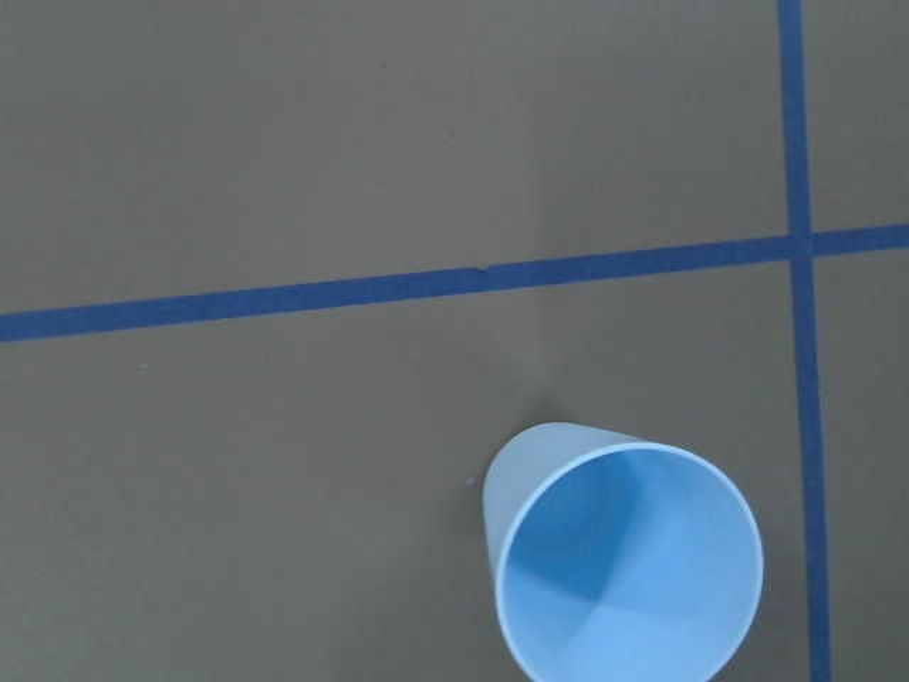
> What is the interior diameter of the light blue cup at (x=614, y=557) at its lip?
2.9 inches
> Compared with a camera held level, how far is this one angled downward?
81°
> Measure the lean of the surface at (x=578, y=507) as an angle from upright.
76°
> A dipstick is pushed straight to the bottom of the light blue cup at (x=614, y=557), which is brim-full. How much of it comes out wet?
3.0 inches
